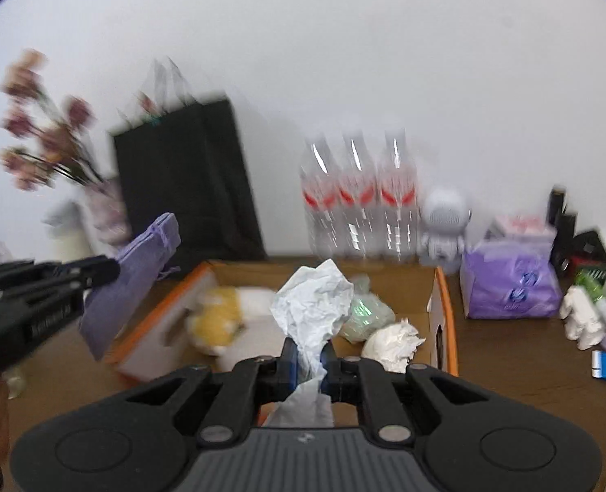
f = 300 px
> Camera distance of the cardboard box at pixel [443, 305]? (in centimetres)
About 28.2 cm from the camera.
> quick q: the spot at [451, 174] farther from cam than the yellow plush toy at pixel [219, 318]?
Yes
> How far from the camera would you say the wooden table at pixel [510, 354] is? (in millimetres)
Around 272 mm.
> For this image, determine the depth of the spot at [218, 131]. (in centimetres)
The camera is 46.8 cm from the spot at [218, 131].
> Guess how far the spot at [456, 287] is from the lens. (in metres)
I'd estimate 0.410 m.
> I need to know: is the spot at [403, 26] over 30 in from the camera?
No
